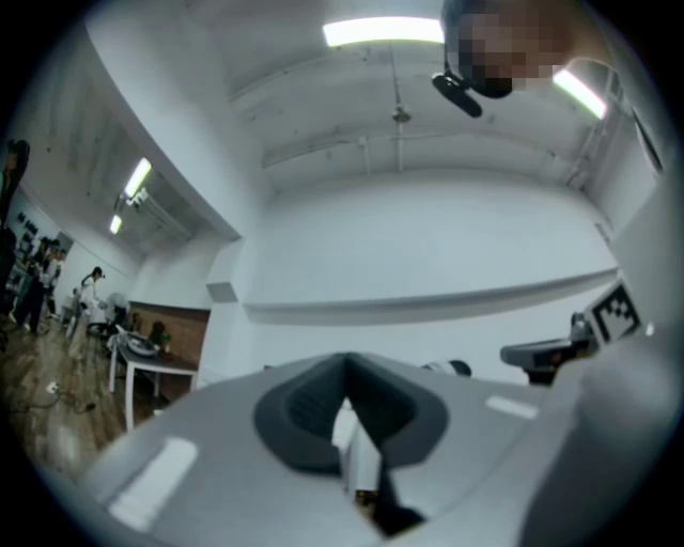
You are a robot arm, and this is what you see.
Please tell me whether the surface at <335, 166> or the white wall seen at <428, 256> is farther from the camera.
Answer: the surface at <335, 166>
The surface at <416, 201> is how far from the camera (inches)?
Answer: 55.9 in
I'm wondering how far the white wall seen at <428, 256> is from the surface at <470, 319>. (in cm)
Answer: 56.5 cm
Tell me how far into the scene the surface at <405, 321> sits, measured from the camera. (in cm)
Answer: 108.4 cm
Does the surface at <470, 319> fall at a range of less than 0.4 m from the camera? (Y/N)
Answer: N
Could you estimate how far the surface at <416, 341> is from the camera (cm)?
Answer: 100.1 cm
